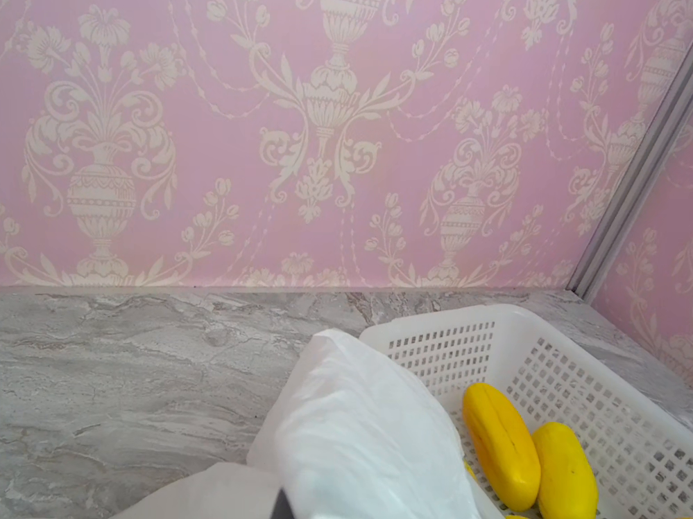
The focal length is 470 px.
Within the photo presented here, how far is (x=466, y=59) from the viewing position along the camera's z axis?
661 millimetres

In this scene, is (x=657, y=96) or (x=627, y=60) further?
(x=657, y=96)

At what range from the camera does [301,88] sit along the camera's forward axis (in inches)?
23.49

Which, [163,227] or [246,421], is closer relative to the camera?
[246,421]

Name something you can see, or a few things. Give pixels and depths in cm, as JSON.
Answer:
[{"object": "white perforated basket", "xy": [438, 329], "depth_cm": 53.8}]

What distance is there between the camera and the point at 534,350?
589mm

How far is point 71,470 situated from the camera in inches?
15.31

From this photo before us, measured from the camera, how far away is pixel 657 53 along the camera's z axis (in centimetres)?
77.6

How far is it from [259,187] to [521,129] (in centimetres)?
42.3

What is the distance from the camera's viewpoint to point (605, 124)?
0.814 m

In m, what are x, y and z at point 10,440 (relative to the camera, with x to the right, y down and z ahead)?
(-0.300, 0.151, 0.396)

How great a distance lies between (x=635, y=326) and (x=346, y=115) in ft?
2.184

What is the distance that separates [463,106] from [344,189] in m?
0.209

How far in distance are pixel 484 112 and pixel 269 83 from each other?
333 millimetres

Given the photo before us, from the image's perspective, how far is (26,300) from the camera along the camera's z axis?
0.544m

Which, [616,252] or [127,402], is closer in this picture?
[127,402]

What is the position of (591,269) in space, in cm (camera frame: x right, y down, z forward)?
(47.0, 1.7, 95.7)

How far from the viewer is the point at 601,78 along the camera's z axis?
762 millimetres
